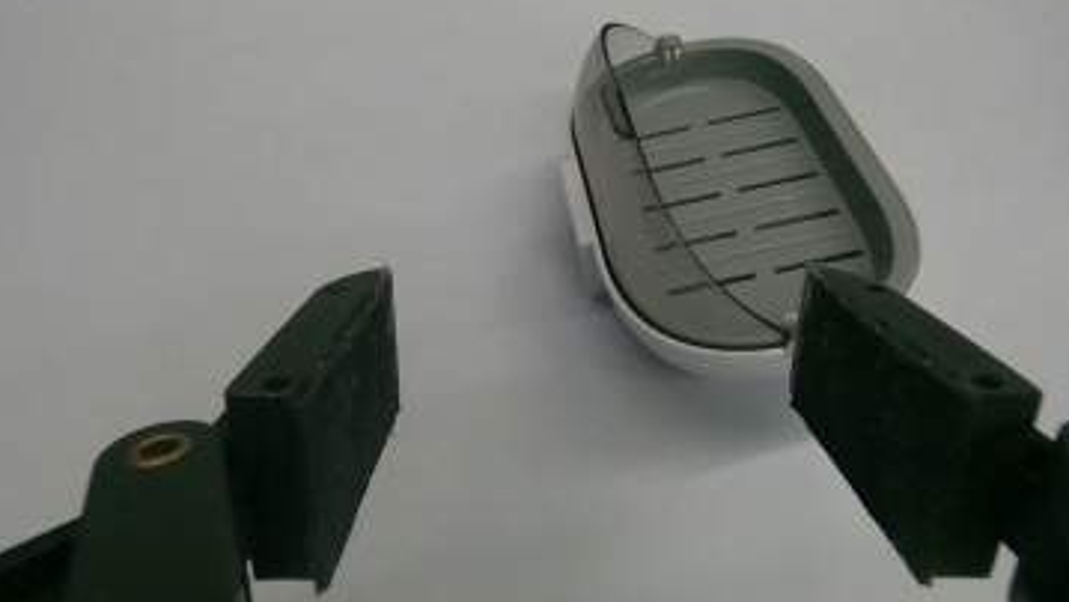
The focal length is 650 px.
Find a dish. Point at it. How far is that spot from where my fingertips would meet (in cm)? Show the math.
Where the fingertips would meet: at (585, 317), depth ≈ 11.4 cm
Dish: at (748, 210), depth ≈ 20.4 cm
Ahead = object depth − fingertip depth = 20.4 − 11.4 = 9.0 cm
Right of the fingertips ≈ 5.9 cm
Down from the fingertips ≈ -2.8 cm
Distance = √(ahead² + right² + down²) = √(9.0² + 5.9² + (-2.8)²) = 11.1 cm
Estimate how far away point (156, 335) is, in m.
0.193
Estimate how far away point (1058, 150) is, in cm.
30.2
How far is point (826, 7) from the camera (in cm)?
36.1
